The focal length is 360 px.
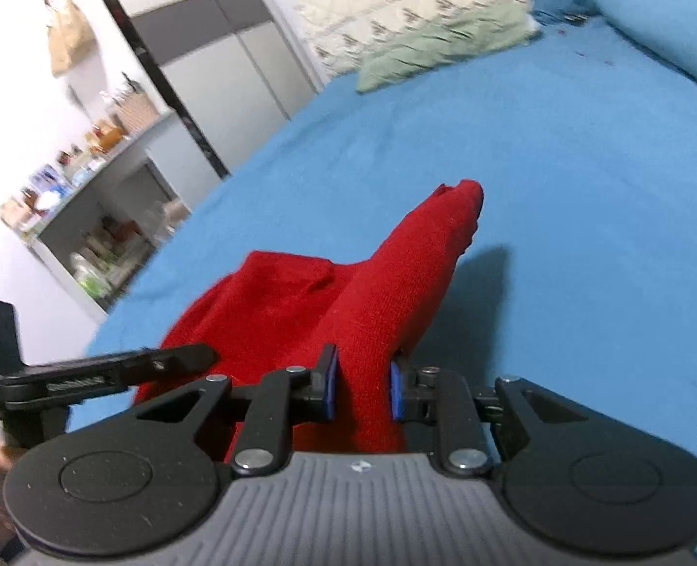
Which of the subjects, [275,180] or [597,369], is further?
[275,180]

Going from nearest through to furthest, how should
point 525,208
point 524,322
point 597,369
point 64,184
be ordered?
point 597,369
point 524,322
point 525,208
point 64,184

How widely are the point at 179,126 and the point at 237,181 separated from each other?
394mm

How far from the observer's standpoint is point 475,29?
0.85 m

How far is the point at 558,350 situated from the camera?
21.1 cm

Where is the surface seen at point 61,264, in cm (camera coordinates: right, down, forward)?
(-110.0, -6.5, 106.9)

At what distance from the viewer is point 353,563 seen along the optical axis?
1.52 inches

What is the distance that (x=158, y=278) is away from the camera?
688 millimetres

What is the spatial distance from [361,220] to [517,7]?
1097mm

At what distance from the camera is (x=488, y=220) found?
349 mm

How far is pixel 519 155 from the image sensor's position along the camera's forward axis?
1.359 feet

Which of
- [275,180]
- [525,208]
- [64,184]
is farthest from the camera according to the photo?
[64,184]

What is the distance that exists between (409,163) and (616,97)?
376mm

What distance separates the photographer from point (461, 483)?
0.173 feet

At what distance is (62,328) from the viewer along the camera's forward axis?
42.37 inches

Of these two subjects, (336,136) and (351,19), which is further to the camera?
(351,19)

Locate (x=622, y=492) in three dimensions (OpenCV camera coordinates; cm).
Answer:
(4.5, 3.5, 4.0)

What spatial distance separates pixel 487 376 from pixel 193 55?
150.8cm

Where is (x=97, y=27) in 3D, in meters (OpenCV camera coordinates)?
(-1.039, -1.029, 0.927)

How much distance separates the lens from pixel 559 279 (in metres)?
0.25

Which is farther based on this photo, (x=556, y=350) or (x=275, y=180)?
(x=275, y=180)

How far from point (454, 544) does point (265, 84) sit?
1763 mm

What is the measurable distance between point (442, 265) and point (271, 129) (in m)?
1.53
